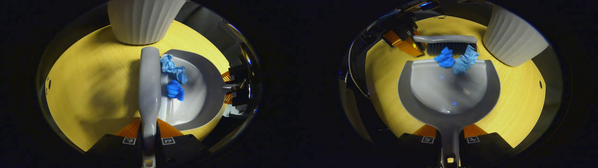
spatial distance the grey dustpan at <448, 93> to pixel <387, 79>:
188mm
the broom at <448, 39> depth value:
128mm
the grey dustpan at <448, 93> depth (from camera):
154mm
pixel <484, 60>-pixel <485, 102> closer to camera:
pixel <485, 102>
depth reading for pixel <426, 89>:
157mm
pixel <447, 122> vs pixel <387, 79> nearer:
pixel <447, 122>
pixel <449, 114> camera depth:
137mm
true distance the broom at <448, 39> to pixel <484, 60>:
106mm
